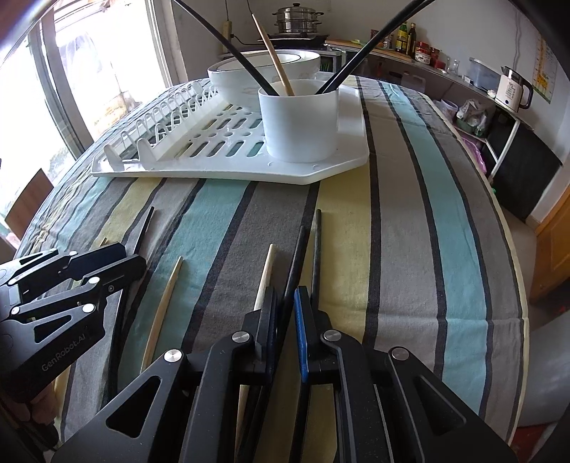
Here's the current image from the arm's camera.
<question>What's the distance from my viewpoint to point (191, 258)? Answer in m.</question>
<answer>Around 0.15 m.</answer>
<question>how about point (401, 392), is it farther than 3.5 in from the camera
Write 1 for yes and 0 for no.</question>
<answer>0</answer>
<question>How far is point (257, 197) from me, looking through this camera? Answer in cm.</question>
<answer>Around 17 cm.</answer>
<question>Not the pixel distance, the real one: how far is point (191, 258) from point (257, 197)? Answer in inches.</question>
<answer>Around 3 in.</answer>
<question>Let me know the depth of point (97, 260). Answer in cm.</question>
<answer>Around 12 cm.</answer>
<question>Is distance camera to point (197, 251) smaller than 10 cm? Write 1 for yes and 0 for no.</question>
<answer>0</answer>
